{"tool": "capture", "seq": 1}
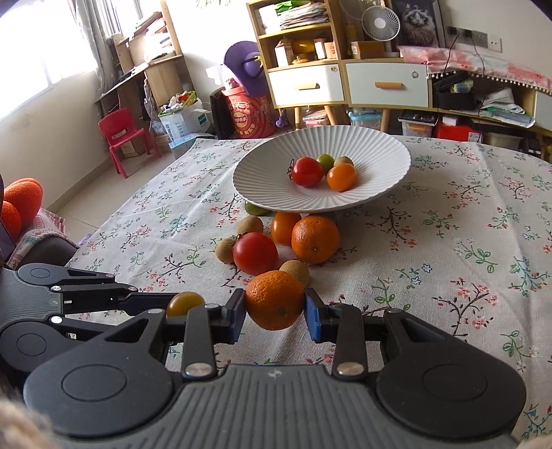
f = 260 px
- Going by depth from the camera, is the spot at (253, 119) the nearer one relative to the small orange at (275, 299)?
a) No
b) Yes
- a
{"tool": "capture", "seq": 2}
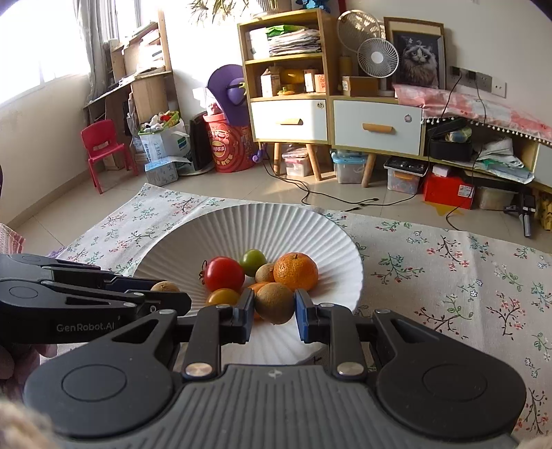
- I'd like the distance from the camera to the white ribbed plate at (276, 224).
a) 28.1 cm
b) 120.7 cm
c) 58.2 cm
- a
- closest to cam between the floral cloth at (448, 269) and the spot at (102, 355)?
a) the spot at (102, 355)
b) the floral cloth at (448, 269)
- a
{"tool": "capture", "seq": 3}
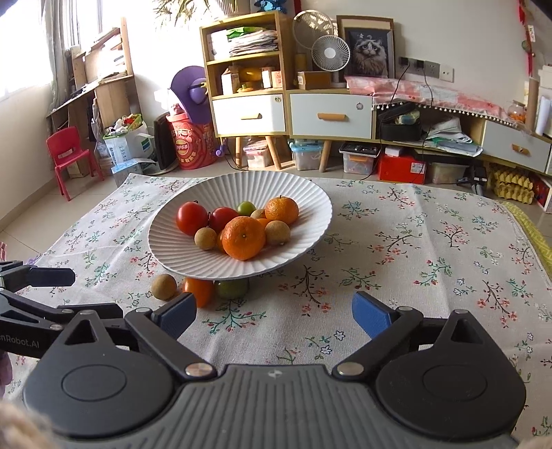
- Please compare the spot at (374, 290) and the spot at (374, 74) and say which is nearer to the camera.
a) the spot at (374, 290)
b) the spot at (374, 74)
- a
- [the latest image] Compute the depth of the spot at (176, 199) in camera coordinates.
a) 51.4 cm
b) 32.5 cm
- b
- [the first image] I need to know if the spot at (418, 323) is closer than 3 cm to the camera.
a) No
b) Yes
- a
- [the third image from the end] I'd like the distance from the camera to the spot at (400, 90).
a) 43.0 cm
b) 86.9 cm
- b
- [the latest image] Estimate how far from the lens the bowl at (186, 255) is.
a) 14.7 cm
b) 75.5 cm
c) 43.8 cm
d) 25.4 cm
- d
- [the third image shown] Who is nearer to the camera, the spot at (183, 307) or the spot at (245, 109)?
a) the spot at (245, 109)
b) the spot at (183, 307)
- b
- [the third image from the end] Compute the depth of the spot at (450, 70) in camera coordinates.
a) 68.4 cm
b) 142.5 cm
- a
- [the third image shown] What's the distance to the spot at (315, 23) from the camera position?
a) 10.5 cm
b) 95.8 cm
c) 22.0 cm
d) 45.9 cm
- b
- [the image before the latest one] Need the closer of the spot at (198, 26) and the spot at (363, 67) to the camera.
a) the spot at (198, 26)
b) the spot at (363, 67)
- b
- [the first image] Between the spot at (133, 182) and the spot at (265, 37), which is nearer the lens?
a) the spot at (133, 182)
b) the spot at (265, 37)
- b
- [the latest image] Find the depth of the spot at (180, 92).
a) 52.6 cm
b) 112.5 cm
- b
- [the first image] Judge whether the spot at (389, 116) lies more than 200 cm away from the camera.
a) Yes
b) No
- b
